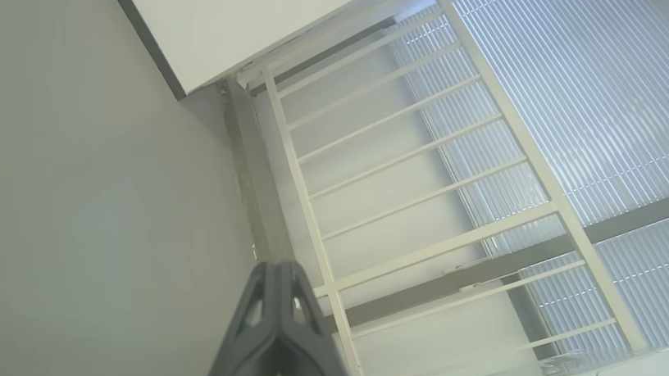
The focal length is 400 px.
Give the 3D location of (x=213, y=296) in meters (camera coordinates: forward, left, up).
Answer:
(1.030, 0.319, -0.290)

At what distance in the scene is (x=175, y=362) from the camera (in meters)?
0.80

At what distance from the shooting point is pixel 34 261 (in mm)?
609

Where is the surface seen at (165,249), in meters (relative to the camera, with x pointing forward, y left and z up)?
(0.934, 0.409, -0.150)

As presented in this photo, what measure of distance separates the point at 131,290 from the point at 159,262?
0.12 metres

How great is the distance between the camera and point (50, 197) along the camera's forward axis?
27.22 inches

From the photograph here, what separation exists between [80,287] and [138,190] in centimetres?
32.2

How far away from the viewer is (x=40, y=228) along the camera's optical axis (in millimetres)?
645

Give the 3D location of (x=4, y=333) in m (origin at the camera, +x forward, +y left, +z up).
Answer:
(0.513, 0.473, -0.210)

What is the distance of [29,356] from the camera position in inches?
20.93

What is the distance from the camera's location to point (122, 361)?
0.68 metres

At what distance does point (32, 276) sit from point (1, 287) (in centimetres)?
5.4

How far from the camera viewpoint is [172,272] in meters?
0.92

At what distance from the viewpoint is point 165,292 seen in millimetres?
866

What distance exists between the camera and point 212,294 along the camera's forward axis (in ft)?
3.39
